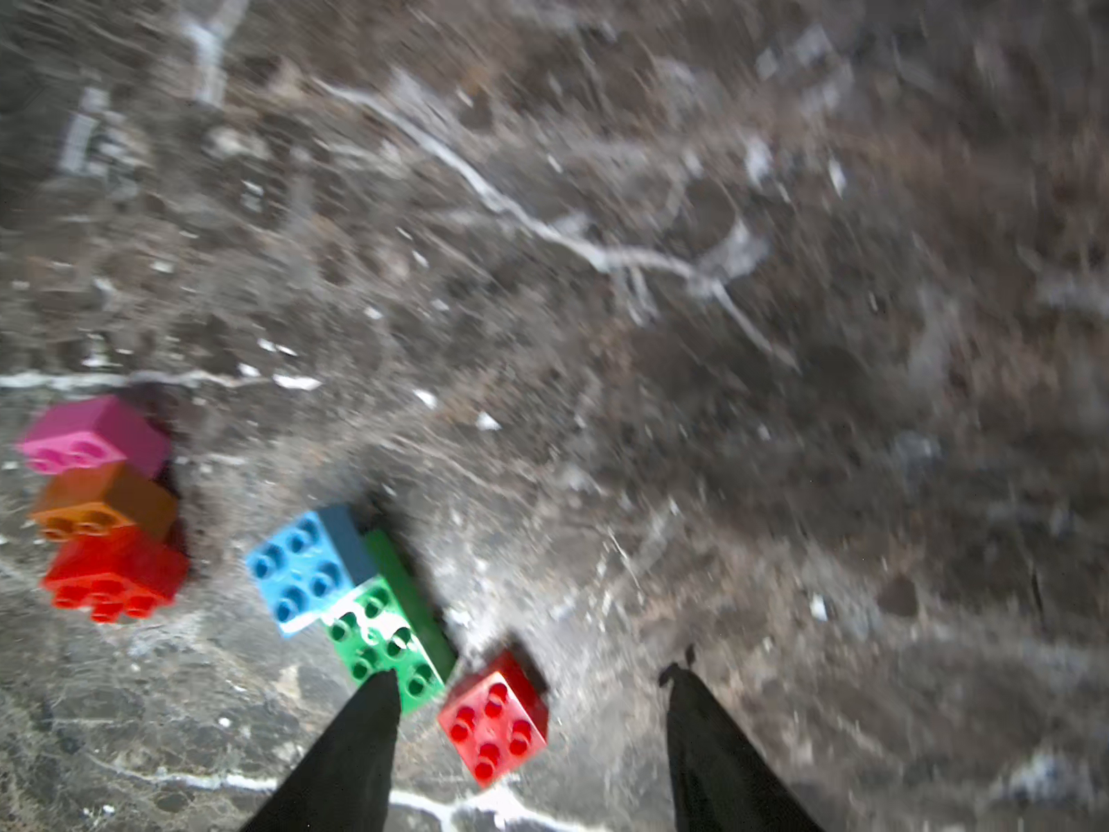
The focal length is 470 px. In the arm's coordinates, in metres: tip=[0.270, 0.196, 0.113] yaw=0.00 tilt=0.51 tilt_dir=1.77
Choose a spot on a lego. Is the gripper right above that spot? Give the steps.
Lego: at (87, 435)
Where the gripper would land: (556, 567)
Gap right in the image ≈ -0.176 m
Gap up in the image ≈ 0.050 m
Image right, in the arm's axes = (cos(yaw), sin(yaw)) = (cos(0.00), sin(0.00)) = (1.000, 0.000)
Image up, in the arm's axes = (-sin(yaw), cos(yaw)) = (0.000, 1.000)
Move = gap right × image right + gap up × image up = -0.176 × (1.000, 0.000) + 0.050 × (0.000, 1.000) = (-0.176, 0.050) m
Goal = tip + move = (0.270, 0.196) + (-0.176, 0.050) = (0.094, 0.246) m
Length of the move = √((-0.176)² + 0.050²) = 0.183 m
Lined up (within 0.02 m)? 0.183 ≥ 0.02, so no
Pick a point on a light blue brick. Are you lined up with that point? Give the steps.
Light blue brick: at (314, 561)
Where the gripper would land: (556, 567)
Gap right in the image ≈ -0.084 m
Gap up in the image ≈ 0.008 m
Image right, in the arm's axes = (cos(yaw), sin(yaw)) = (cos(0.00), sin(0.00)) = (1.000, 0.000)
Image up, in the arm's axes = (-sin(yaw), cos(yaw)) = (0.000, 1.000)
Move = gap right × image right + gap up × image up = -0.084 × (1.000, 0.000) + 0.008 × (0.000, 1.000) = (-0.084, 0.008) m
Goal = tip + move = (0.270, 0.196) + (-0.084, 0.008) = (0.186, 0.204) m
Length of the move = √((-0.084)² + 0.008²) = 0.084 m
Lined up (within 0.02 m)? 0.084 ≥ 0.02, so no
